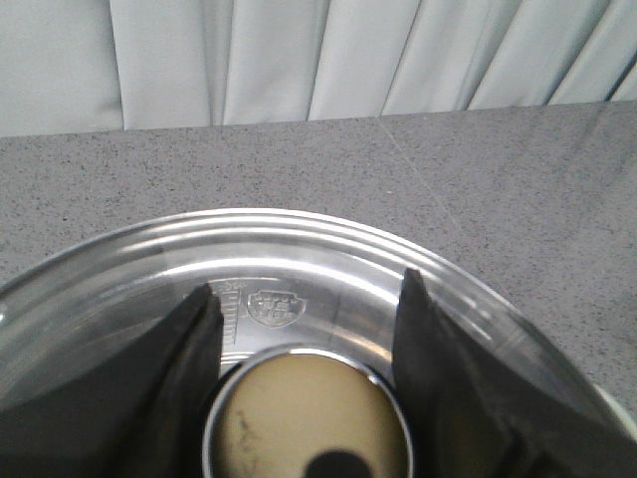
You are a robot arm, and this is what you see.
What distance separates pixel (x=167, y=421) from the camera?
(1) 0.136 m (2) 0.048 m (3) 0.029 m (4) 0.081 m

(4)

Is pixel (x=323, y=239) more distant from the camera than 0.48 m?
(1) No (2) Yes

(1)

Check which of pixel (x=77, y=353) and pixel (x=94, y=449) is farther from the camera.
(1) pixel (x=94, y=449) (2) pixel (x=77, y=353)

(2)

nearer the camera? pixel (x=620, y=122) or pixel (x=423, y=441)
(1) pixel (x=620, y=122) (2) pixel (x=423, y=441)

(2)

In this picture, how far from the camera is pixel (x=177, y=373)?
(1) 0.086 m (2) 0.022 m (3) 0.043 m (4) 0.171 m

(1)

